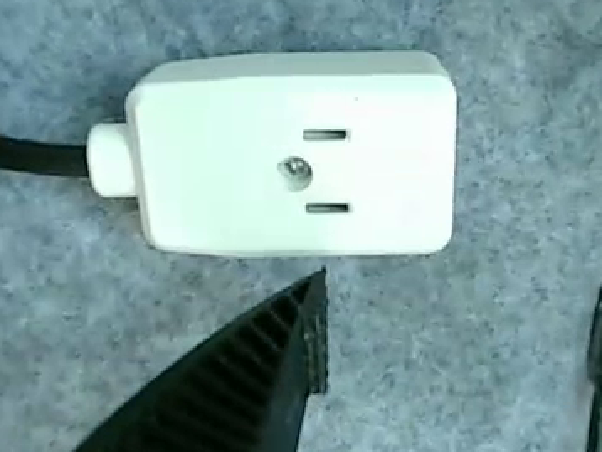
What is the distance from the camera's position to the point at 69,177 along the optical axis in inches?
5.03

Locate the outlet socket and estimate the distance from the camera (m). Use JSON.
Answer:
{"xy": [288, 157], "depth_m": 0.116}

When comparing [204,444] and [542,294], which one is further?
[542,294]

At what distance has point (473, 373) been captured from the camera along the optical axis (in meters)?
0.153

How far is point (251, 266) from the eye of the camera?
145 mm

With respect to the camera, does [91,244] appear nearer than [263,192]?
No

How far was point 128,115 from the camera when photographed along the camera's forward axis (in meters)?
0.117

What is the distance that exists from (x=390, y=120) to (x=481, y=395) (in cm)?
7.0

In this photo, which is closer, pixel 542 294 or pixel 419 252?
pixel 419 252

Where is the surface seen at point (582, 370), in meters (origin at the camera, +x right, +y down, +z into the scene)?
(0.057, 0.030, 0.152)

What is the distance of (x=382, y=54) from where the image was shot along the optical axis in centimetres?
11.8

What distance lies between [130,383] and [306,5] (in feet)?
0.269

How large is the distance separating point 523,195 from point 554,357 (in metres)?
0.036

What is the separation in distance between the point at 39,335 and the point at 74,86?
50mm

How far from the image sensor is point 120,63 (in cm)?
13.0

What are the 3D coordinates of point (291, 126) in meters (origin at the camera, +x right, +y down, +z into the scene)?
(-0.001, -0.015, 0.114)

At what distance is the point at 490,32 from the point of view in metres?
0.126

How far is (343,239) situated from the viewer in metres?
0.121
